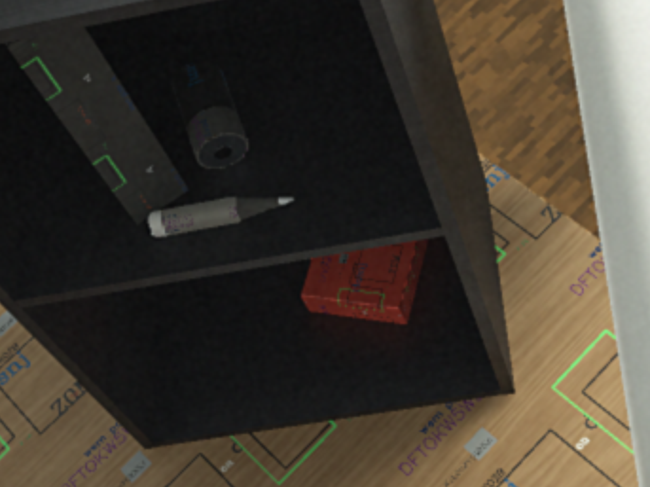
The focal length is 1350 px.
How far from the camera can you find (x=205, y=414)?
1024 millimetres

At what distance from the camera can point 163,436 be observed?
1024 mm

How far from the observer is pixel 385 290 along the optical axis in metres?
1.004

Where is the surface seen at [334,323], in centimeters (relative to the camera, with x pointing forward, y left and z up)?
(103.4, -0.7, -6.0)

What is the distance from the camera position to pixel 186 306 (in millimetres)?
1074

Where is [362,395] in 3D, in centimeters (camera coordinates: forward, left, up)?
(99.9, -2.8, -11.0)

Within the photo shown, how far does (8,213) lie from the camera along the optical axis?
0.835 metres

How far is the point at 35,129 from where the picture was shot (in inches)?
34.96

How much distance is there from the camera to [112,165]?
780 millimetres

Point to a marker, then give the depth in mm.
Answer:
(211, 215), 803 mm

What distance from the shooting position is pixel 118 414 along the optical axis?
3.197 ft
